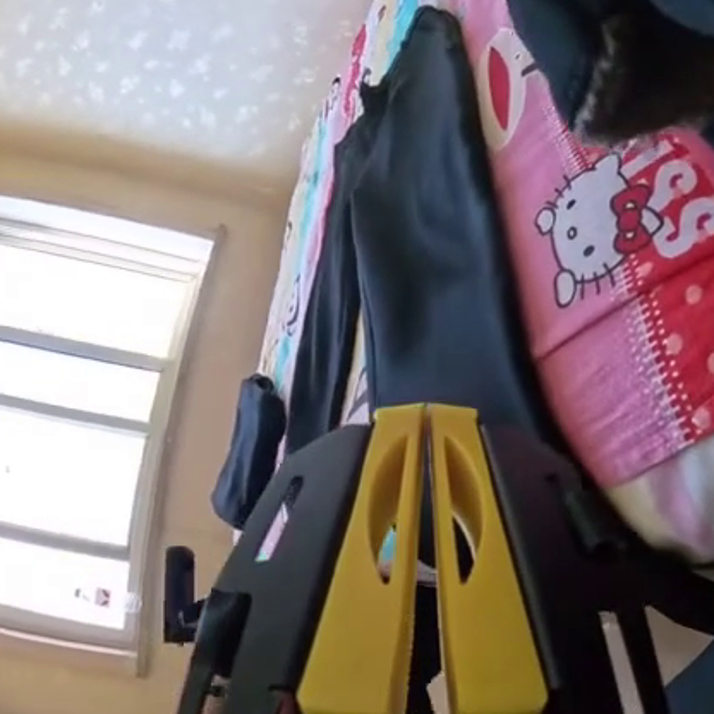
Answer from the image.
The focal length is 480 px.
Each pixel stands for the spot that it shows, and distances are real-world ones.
Input: Length of the straight line joining the point at (x=397, y=146) and the point at (x=102, y=260)? Reply in plain English.
Output: Taking depth into account, the point at (x=397, y=146) and the point at (x=102, y=260) are 2.06 m apart.
Input: How far is the point at (x=206, y=26) from me, looking through this camera? Reply in plain English.
Output: From the viewpoint of this photo, the point at (x=206, y=26) is 1.53 m away.
Input: Along the viewing direction, how far away is the point at (x=122, y=347)? Reply in plain English.
Output: Measured from the camera, the point at (x=122, y=347) is 2.10 m away.
Input: Guess how far the point at (x=397, y=146) is from the lens. Reply in plain English.
Output: The scene depth at the point at (x=397, y=146) is 0.63 m.
Input: Depth to the point at (x=193, y=462), please. Reply in plain English.
Output: The z-distance from the camera to the point at (x=193, y=462) is 1.83 m.
